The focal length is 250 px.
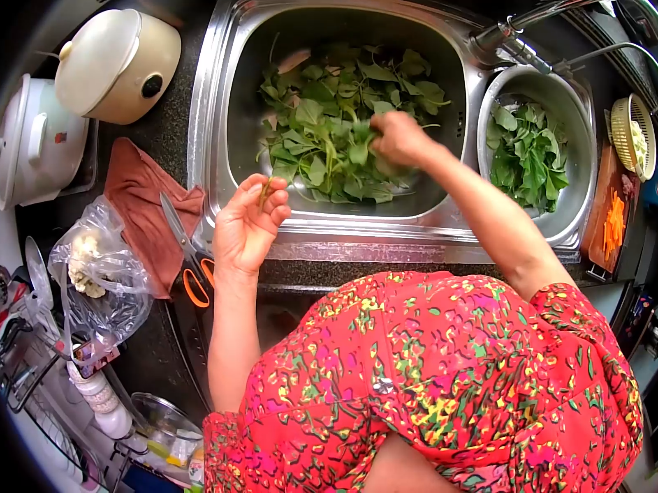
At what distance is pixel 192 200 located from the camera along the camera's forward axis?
320 mm

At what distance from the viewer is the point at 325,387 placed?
0.483ft

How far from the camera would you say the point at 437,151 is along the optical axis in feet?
0.953

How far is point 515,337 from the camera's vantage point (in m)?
0.122

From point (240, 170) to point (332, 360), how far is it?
0.390 m

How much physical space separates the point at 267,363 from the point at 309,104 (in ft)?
1.398

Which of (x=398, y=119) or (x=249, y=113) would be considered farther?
(x=249, y=113)

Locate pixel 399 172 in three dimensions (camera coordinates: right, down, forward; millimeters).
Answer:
(108, -115, 369)

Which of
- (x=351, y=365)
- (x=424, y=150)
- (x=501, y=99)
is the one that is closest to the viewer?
(x=351, y=365)

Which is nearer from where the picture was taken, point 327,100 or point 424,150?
point 424,150

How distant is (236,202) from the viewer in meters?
0.253

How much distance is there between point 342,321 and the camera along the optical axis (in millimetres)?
191

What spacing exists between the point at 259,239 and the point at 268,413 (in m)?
0.188

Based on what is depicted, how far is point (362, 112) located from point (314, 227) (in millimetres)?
256

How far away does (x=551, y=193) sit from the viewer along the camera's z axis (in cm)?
33.6

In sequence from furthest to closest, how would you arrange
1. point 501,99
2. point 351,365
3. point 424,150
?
1. point 501,99
2. point 424,150
3. point 351,365

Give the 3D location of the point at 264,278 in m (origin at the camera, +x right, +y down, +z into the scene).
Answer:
(-0.097, 0.046, 0.365)

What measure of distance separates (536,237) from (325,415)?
0.278 metres

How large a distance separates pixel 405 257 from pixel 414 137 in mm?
173

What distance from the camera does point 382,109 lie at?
394mm

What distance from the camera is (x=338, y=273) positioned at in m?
0.366

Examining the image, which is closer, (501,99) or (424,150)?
(424,150)

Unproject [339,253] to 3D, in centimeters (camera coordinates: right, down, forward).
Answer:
(1.5, 1.0, 35.6)
